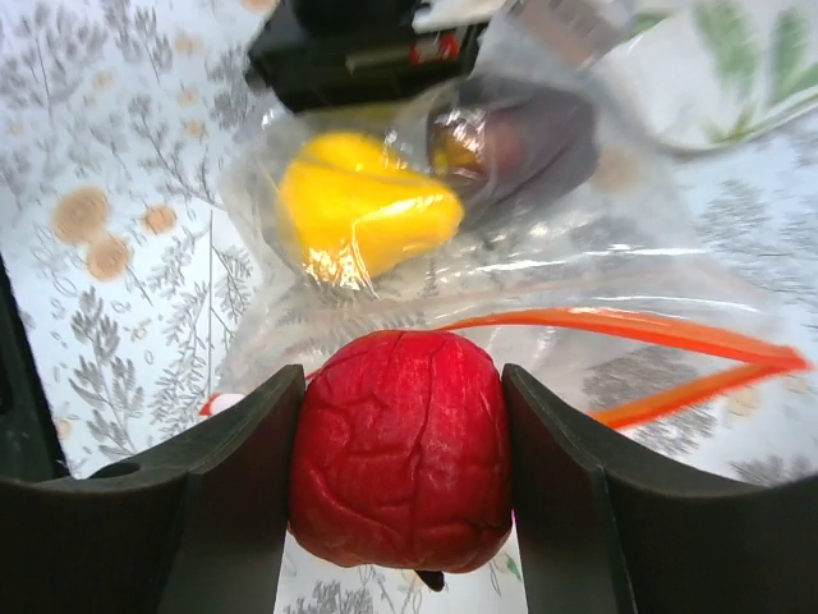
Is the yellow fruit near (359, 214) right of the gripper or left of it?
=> Left.
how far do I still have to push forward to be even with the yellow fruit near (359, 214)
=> 10.2 cm.
